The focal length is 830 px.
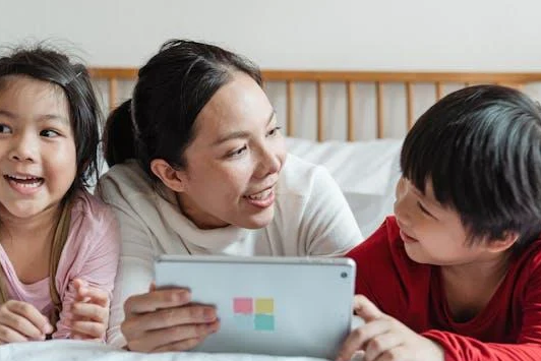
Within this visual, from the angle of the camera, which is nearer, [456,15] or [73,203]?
[73,203]

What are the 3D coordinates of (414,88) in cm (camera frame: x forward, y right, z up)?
(261, 45, 29)

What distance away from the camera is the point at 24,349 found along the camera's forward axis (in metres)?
0.82

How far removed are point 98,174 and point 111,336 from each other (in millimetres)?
302

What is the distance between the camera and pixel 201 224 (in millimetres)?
1202

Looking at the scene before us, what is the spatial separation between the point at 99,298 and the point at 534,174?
50 cm

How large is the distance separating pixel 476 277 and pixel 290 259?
1.14ft

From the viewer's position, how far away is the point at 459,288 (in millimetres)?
1026

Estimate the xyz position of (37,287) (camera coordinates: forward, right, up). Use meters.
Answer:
(1.13, -0.32, -0.15)

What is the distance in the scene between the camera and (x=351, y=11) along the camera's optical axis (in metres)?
2.59

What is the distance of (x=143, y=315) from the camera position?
0.82 metres

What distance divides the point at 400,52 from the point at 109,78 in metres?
0.91

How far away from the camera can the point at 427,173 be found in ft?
2.96

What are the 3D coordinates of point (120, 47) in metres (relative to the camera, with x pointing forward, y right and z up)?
(2.55, -0.47, 0.41)

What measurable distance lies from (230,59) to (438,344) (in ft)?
1.63

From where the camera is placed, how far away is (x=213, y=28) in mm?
2566

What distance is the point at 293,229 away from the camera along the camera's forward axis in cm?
118

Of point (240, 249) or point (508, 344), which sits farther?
point (240, 249)

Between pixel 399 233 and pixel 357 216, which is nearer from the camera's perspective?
pixel 399 233

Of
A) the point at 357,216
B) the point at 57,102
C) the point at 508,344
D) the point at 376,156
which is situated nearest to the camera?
the point at 508,344

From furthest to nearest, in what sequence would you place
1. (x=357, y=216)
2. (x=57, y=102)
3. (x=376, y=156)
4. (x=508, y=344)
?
(x=376, y=156), (x=357, y=216), (x=57, y=102), (x=508, y=344)

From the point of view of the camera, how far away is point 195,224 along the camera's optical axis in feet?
3.95

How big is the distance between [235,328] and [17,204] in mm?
390
